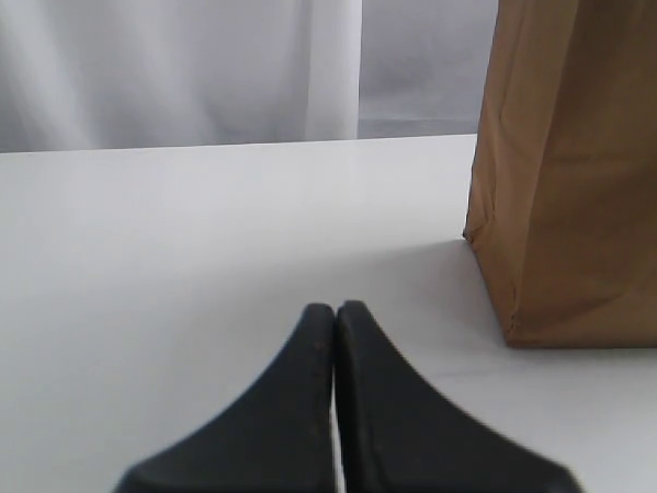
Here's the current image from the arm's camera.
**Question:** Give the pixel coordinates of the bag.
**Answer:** (579, 167)

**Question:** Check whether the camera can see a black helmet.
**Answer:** No.

